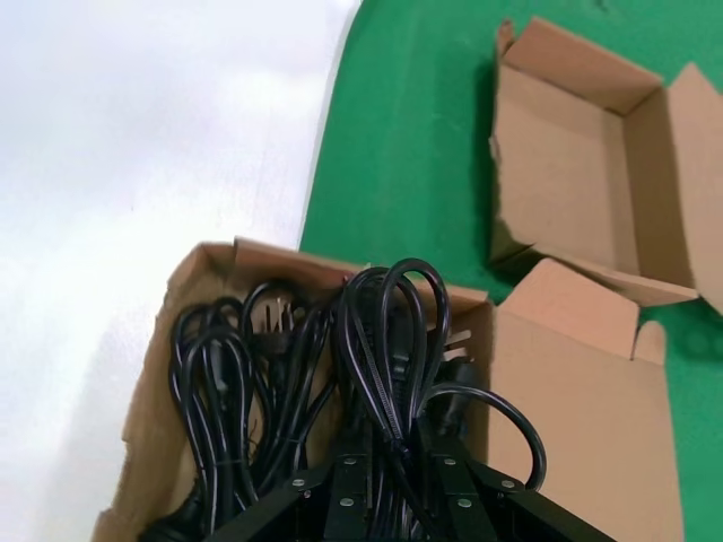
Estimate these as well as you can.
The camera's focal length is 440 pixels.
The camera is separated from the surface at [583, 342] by 14.4 in.
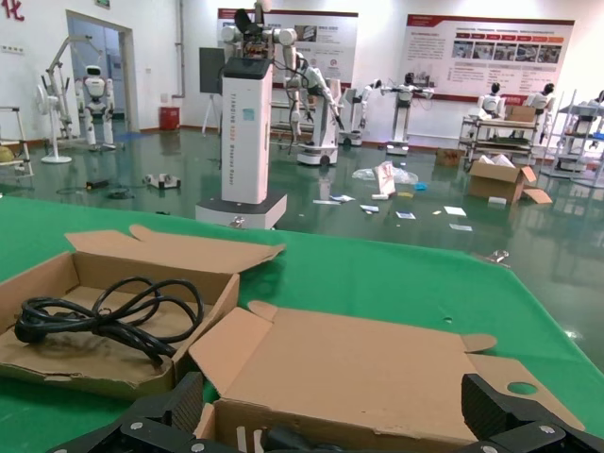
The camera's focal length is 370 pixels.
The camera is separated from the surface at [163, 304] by 19.8 in.
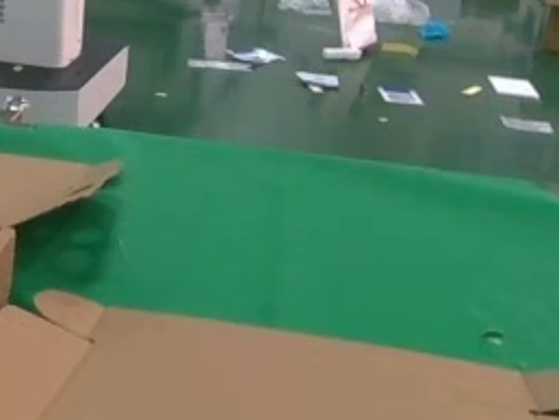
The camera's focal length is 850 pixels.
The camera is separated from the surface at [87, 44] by 113.4 in.
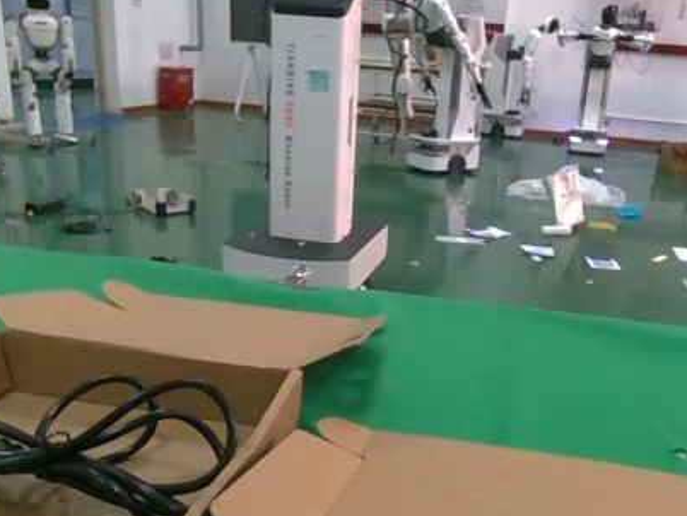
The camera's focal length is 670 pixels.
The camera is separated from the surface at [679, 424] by 20.7 in.
